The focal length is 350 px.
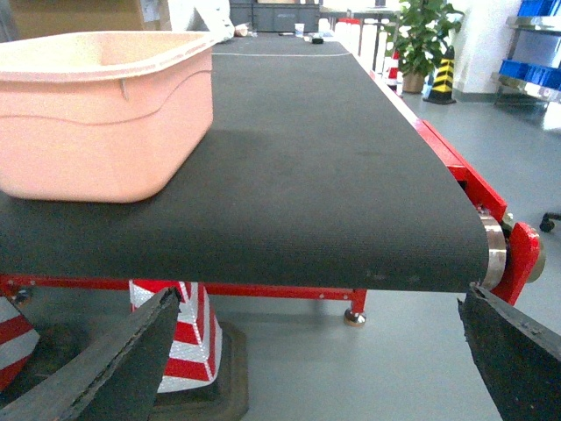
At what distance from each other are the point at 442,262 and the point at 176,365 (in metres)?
0.78

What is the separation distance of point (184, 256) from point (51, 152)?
0.525 ft

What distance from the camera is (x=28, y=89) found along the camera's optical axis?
0.29m

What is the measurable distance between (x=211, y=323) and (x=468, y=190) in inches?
30.90

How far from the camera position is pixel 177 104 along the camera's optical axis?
0.40 meters

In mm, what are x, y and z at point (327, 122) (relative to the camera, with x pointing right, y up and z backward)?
(77, 182, -670)

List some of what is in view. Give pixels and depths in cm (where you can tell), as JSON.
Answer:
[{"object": "box", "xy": [95, 115], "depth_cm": 30.7}, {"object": "potted plant", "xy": [425, 34]}]

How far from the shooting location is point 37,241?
1.197ft

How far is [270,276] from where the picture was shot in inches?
14.64

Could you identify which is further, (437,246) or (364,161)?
(364,161)

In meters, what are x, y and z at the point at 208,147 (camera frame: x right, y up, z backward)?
(-0.121, 0.108, -0.541)

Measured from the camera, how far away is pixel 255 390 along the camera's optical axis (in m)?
1.05

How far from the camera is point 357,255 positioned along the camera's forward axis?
36.0cm

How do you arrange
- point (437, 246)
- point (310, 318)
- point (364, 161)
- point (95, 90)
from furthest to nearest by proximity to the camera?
point (310, 318)
point (364, 161)
point (437, 246)
point (95, 90)

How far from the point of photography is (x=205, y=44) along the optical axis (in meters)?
0.45

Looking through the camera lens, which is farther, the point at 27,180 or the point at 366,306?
the point at 366,306

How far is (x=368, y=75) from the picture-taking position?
42.84 inches

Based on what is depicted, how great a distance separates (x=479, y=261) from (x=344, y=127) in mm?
369
